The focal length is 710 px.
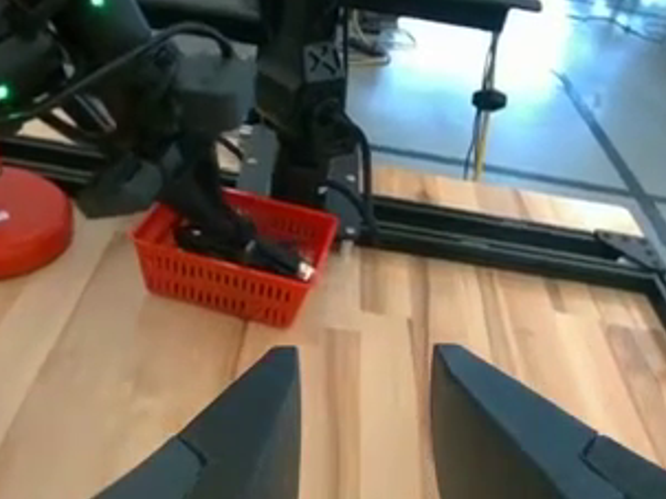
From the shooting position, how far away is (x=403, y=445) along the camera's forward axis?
50.1 centimetres

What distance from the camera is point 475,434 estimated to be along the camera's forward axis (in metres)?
0.085

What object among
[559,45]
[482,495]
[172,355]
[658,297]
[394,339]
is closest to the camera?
[482,495]

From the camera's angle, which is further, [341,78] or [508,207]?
[508,207]

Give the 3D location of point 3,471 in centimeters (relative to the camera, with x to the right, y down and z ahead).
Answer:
(-20.0, 13.4, 42.1)

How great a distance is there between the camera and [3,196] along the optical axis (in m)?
0.609

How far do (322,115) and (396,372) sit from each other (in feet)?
0.765

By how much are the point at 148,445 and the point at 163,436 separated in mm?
12

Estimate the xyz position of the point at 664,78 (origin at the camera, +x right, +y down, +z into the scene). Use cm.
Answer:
(204.7, -105.9, 447.3)

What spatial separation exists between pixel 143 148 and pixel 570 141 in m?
3.144

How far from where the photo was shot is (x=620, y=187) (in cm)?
302.9

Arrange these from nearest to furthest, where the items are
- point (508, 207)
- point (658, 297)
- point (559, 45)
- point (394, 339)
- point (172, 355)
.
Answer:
point (172, 355) < point (394, 339) < point (658, 297) < point (508, 207) < point (559, 45)

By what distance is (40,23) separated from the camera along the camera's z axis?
435 millimetres

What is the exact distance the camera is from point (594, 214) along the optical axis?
0.845 m

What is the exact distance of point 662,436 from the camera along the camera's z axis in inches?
21.96

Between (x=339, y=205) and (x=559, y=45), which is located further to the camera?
(x=559, y=45)

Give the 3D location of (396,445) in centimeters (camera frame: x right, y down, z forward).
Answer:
(4.4, 13.7, 50.0)

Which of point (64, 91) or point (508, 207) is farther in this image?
point (508, 207)

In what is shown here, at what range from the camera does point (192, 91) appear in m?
0.486

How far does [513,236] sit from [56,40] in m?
0.488

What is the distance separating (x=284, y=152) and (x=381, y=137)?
7.794ft

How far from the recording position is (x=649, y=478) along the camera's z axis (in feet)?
0.222

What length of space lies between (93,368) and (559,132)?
3.255 metres
